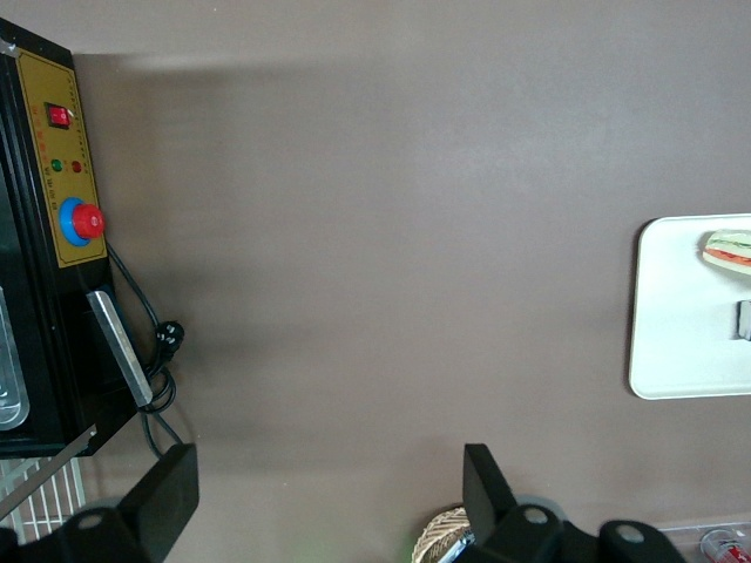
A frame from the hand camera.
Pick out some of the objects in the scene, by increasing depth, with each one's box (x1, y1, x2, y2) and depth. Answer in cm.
- white tray: [630, 213, 751, 400], 63.5 cm
- white wire rack: [0, 457, 86, 544], 64.9 cm
- wicker basket: [412, 507, 474, 563], 65.0 cm

